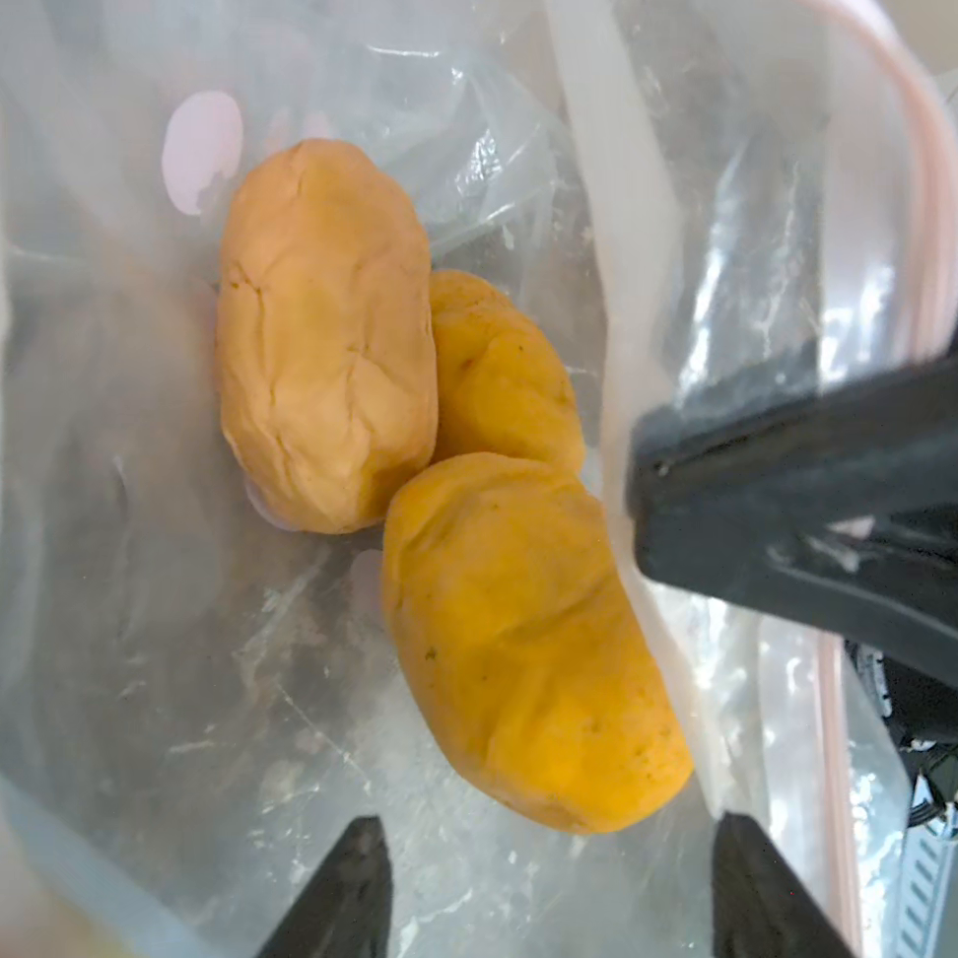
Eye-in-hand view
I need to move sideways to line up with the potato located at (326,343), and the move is 0.046 m left.
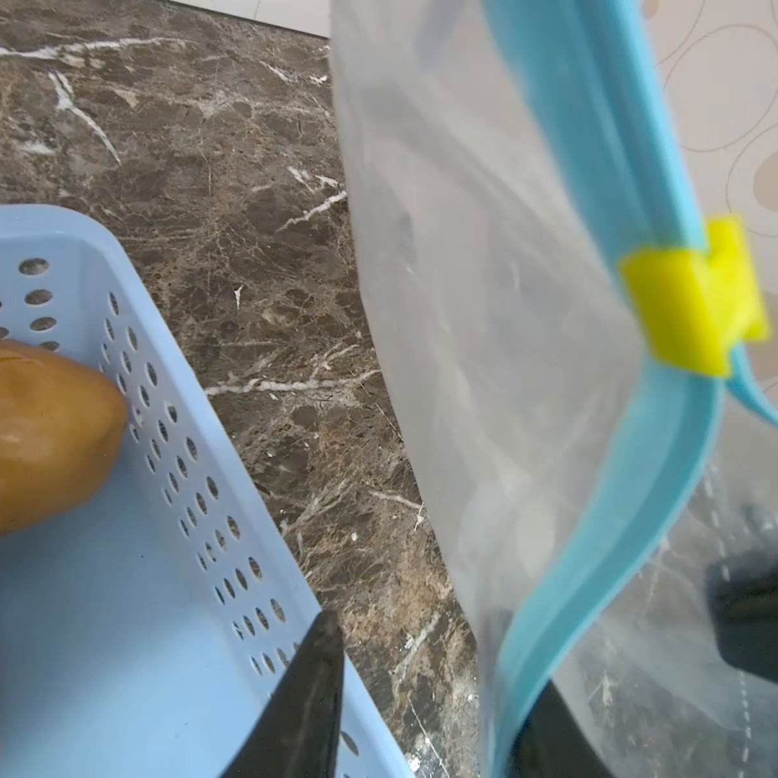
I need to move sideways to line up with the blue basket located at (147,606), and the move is 0.107 m left.
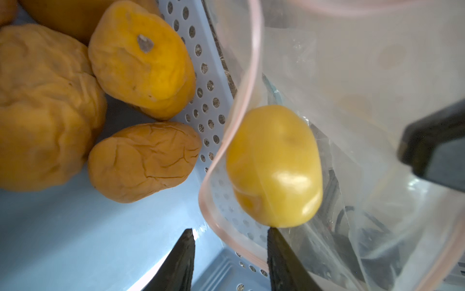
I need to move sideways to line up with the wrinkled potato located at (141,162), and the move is 0.061 m left.
